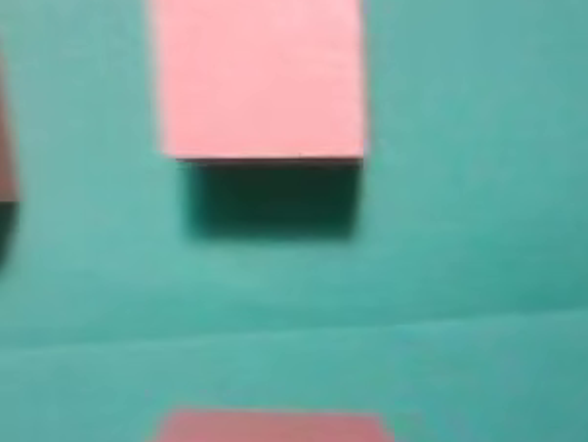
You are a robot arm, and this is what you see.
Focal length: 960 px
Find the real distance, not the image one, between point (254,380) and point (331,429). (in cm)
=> 4.8 centimeters
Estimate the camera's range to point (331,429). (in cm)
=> 12.3 centimeters
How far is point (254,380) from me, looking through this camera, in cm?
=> 16.9 centimeters
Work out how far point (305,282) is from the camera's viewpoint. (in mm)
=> 167 millimeters
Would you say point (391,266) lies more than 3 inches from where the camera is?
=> yep
